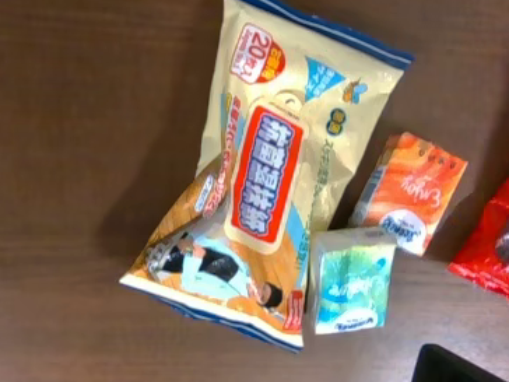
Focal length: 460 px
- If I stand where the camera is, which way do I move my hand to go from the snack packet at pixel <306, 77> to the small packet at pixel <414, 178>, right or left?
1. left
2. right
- 2
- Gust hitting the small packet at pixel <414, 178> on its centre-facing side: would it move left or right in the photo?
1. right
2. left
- 1
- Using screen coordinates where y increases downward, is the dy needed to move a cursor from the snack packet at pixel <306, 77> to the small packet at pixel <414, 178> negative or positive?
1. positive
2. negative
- 1
